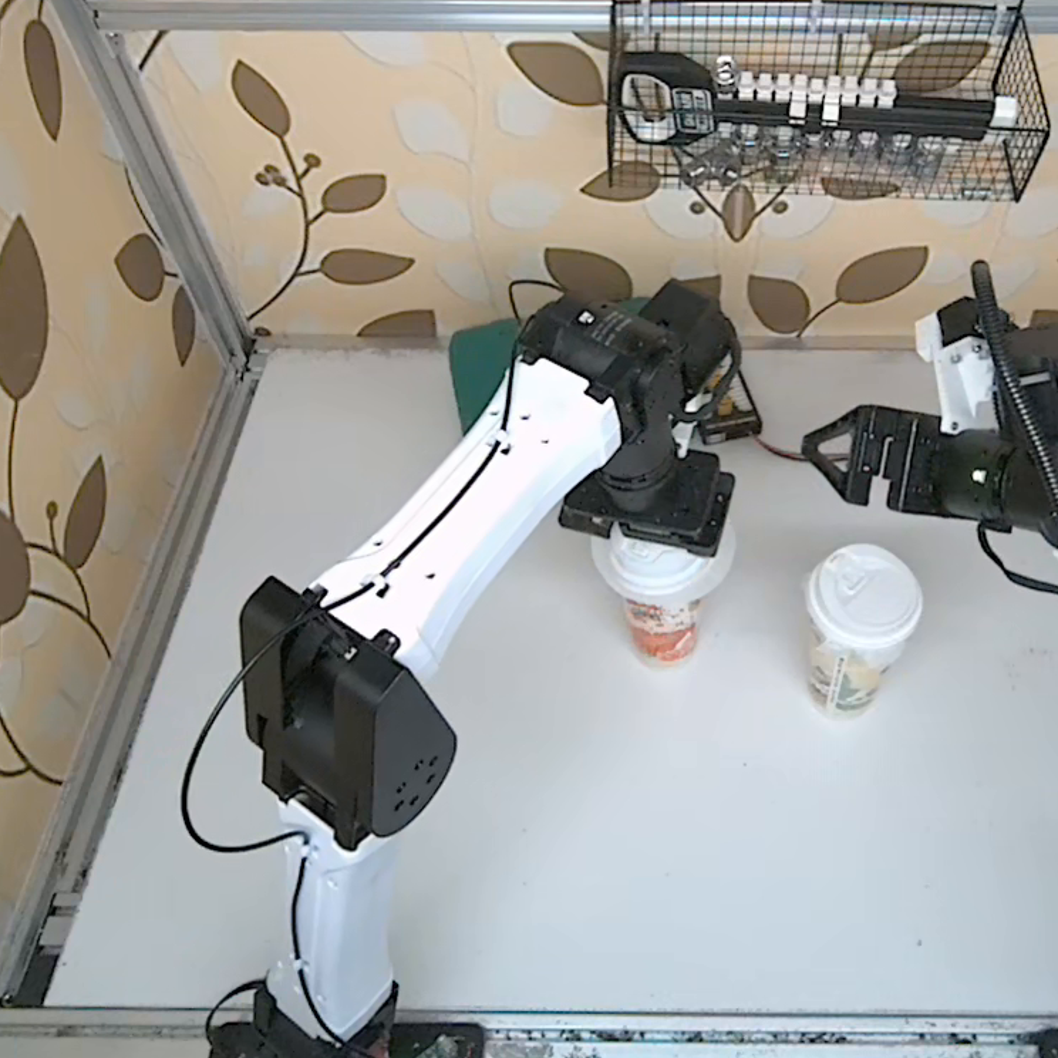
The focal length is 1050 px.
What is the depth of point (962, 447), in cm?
67.5
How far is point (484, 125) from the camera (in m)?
1.050
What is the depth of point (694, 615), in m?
0.894
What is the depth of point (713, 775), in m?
0.909
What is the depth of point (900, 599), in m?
0.815
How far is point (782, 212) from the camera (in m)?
1.136
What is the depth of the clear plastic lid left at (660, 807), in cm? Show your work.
Physical size ≈ 9.0 cm
Endpoints: (607, 807), (714, 807)
Size in pixels = 714 - 607 = 107 px
Distance = focal length * physical size / size in pixels = 1050 * 9.0 / 107 = 88.3 cm
